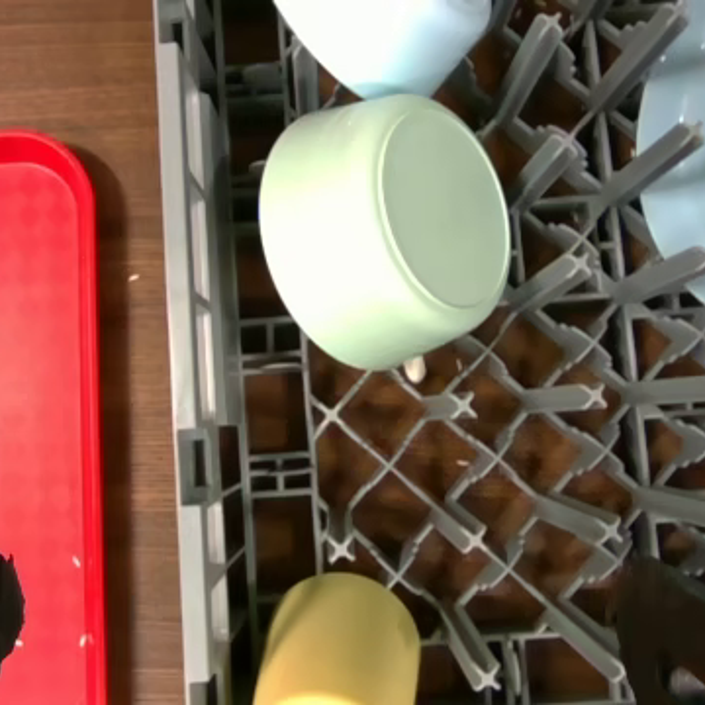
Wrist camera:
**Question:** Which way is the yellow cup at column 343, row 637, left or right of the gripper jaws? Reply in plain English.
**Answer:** For alignment with the yellow cup at column 343, row 637, the direction of travel is right.

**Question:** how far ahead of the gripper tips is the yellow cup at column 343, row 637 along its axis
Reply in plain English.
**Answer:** The remaining forward travel before the fingers are even with the yellow cup at column 343, row 637 is 0.117 meters.

